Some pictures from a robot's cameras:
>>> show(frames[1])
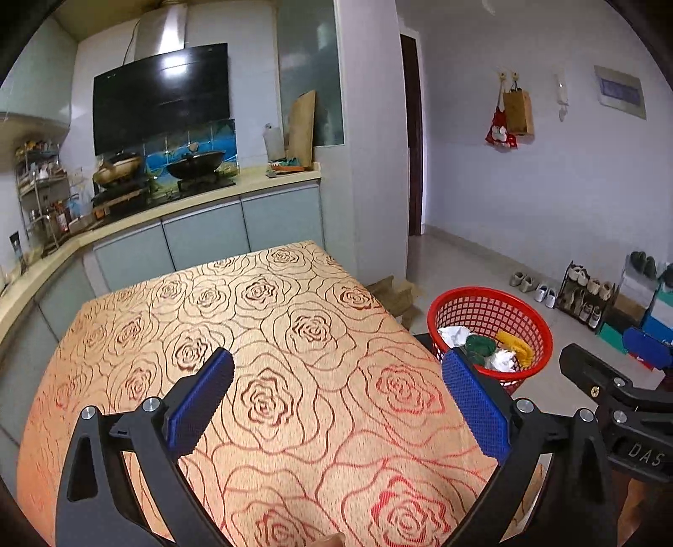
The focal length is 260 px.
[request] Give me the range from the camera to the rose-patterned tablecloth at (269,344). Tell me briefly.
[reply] Around 12.6 inches.
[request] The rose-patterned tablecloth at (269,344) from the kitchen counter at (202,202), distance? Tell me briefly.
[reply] Close to 34.5 inches.
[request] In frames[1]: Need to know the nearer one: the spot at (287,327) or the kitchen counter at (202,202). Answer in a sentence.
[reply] The spot at (287,327) sits closer.
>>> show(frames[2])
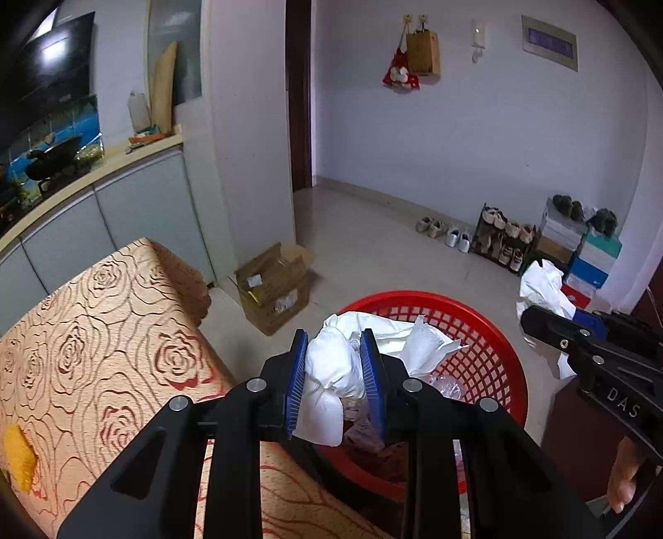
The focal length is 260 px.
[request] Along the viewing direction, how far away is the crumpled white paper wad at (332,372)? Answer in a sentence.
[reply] That's 4.0 inches.
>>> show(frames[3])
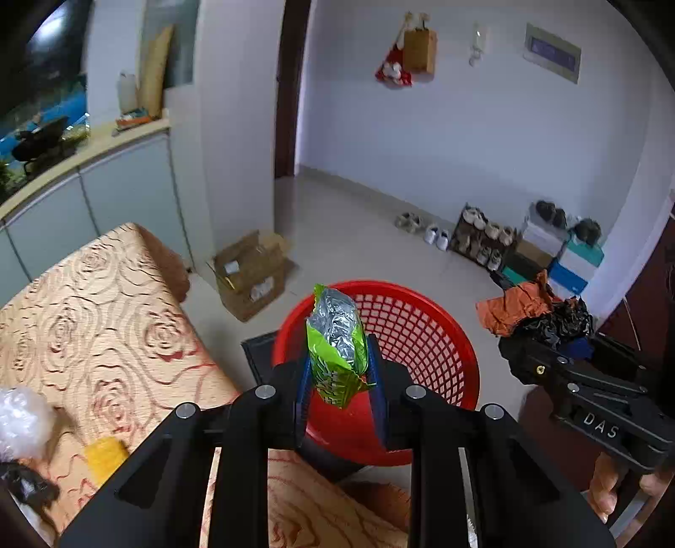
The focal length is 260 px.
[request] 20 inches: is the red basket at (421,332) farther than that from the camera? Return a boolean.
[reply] False
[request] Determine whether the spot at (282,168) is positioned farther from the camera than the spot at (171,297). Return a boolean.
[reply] True
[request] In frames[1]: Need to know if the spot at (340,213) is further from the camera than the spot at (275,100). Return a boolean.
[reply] False
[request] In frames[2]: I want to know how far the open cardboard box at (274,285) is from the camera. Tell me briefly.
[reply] 36.1 inches.
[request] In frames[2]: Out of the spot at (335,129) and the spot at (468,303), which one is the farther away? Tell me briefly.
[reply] the spot at (335,129)
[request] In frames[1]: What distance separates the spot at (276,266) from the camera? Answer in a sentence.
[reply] The depth is 20.3 inches.
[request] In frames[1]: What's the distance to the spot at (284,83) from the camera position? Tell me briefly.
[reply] About 48.0 inches.
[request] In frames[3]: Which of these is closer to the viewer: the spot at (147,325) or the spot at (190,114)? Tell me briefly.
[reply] the spot at (147,325)
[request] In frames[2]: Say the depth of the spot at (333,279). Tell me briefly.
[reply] Somewhere near 50.7 inches.
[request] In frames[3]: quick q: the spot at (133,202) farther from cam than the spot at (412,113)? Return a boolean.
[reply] False
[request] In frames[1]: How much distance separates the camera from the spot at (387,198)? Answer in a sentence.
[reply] That's 41.9 inches.
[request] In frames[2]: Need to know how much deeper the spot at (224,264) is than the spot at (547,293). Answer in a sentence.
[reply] The spot at (224,264) sits 35.6 inches further back.
